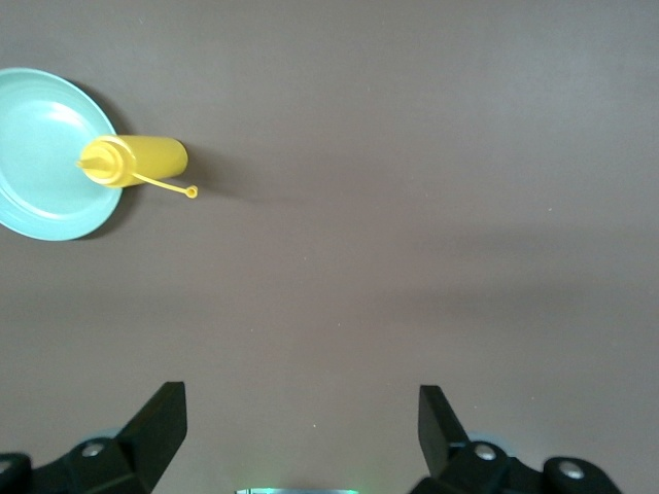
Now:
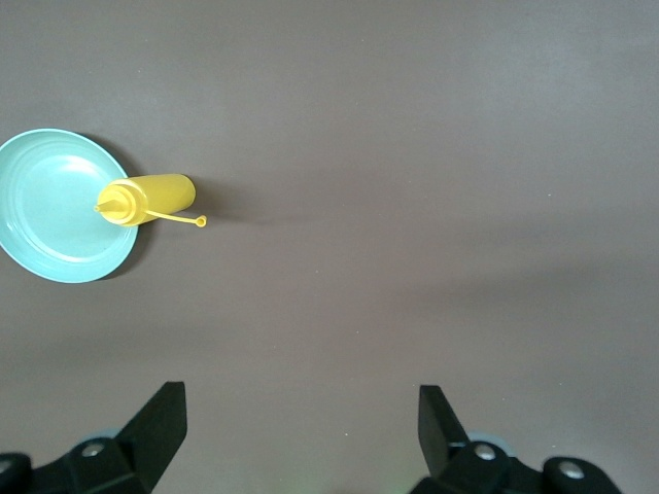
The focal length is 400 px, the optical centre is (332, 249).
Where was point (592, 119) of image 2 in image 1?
[603, 138]
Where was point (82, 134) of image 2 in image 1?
[72, 81]
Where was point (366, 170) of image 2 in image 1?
[369, 160]
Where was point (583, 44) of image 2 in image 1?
[606, 60]
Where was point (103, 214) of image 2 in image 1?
[85, 171]
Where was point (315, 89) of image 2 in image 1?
[327, 67]
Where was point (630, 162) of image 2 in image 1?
[634, 186]
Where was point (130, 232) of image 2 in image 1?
[113, 193]
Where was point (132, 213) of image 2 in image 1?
[117, 174]
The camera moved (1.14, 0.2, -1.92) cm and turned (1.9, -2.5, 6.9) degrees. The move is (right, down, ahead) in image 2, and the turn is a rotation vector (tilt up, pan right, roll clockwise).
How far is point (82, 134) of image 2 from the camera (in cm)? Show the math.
In image 1: (72, 81)
Lens distortion: small
With the camera's turn undone = (72, 81) rotated by (-1.9, 2.5, -6.9) degrees = (82, 131)
Disparity in y = 131 - 134 = -3 px, too small to triangulate
Depth ≈ 50.9 cm
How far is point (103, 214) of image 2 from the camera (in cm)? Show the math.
In image 1: (85, 171)
Lens distortion: small
With the camera's turn undone = (85, 171) rotated by (-1.9, 2.5, -6.9) degrees = (103, 215)
Disparity in y = 215 - 214 = 1 px, too small to triangulate
Depth ≈ 37.3 cm
